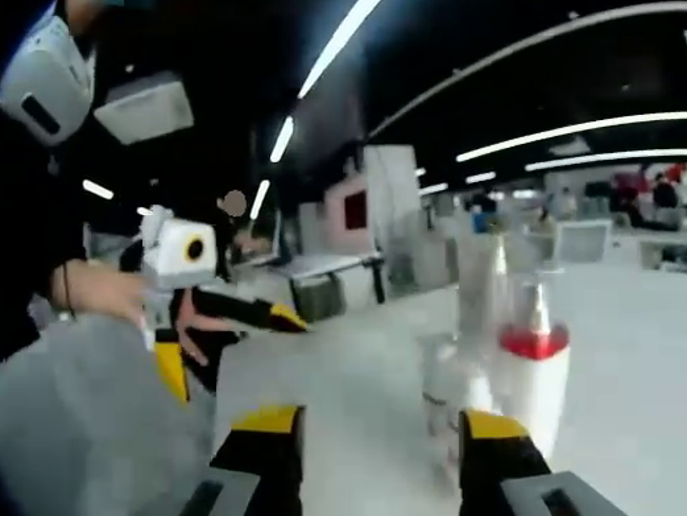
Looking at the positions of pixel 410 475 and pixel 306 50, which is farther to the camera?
pixel 306 50

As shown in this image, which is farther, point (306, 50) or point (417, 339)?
point (306, 50)

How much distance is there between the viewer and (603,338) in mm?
280

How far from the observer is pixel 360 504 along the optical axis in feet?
0.507

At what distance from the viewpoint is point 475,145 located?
393.0 centimetres

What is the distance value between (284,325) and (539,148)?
457.8cm

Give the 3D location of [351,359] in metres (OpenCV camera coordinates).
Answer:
(0.011, 0.167, 0.441)

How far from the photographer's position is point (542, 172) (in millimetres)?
3308

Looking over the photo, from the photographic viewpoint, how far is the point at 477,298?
0.174 meters

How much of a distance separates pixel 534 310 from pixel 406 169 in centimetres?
442.3

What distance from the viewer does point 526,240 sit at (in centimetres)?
224.8

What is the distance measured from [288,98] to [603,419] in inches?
143.88

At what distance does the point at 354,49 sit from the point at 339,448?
35.70 inches

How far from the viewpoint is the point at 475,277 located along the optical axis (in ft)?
0.581

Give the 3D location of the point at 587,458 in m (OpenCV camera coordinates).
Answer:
(0.194, 0.162, 0.115)

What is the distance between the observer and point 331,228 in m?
1.055
